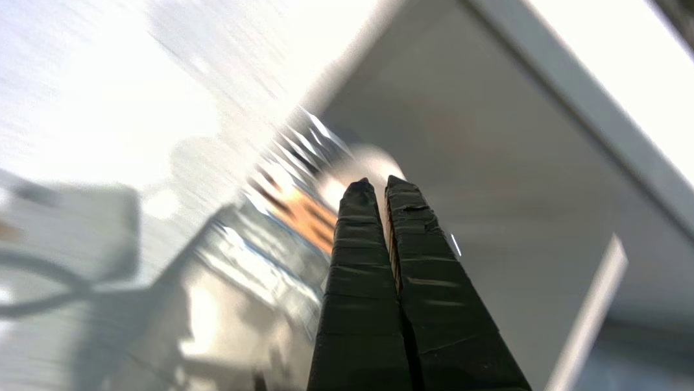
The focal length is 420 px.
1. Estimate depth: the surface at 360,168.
58.2 centimeters.
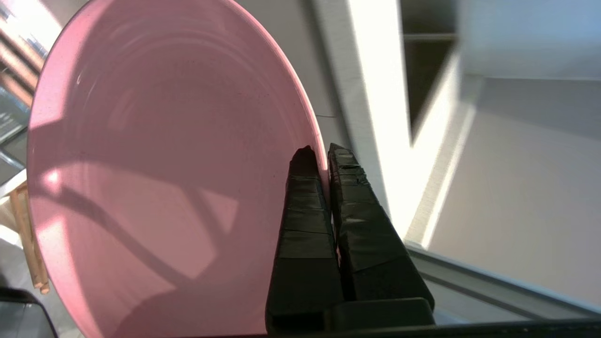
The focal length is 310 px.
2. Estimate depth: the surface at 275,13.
34.8 centimeters.
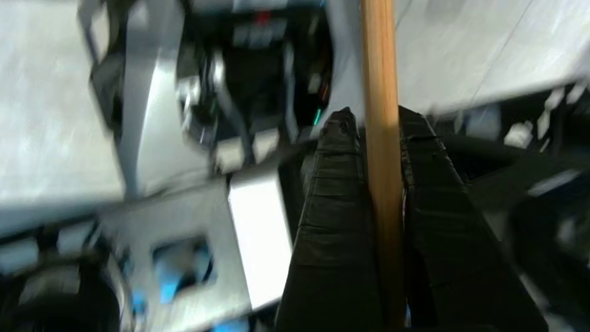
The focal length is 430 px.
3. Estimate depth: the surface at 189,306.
44.3 centimeters.
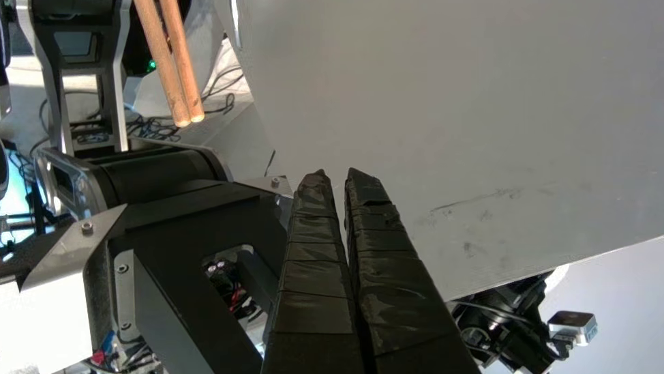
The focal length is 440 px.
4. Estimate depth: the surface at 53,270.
35.4 centimeters.
